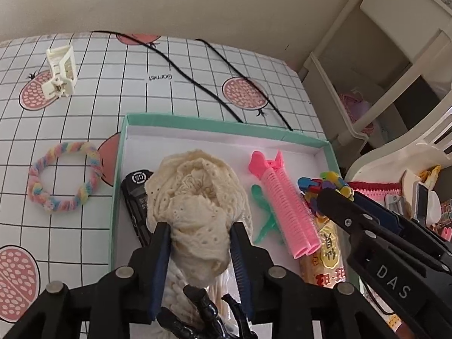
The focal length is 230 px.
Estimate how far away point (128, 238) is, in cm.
17.5
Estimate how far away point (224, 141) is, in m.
0.24
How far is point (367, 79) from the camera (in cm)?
45.2
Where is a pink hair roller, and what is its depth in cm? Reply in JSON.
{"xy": [290, 209], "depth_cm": 18.0}
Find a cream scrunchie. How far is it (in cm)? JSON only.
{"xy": [194, 192], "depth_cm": 12.7}
